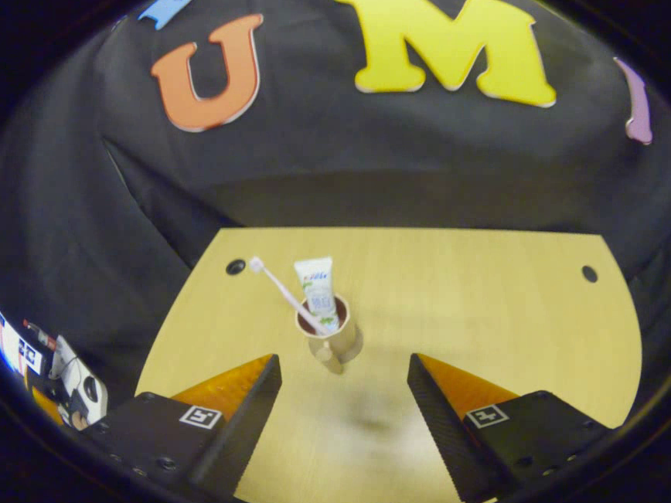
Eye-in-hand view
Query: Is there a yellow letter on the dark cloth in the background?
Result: Yes, a yellow letter M is on the dark cloth.
Query: quick check: the spot at pixel (223, 253) or the spot at pixel (529, 209) closer to cam?
Result: the spot at pixel (529, 209)
Query: What distance separates the spot at pixel (531, 348) from the camera?
Result: 301 mm
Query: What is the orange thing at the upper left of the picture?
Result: An orange letter U
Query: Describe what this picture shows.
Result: A two-fingered gripper is over a light wooden table with a mug holding a toothbrush and a tube, in front of a dark cloth with colourful letters on it.
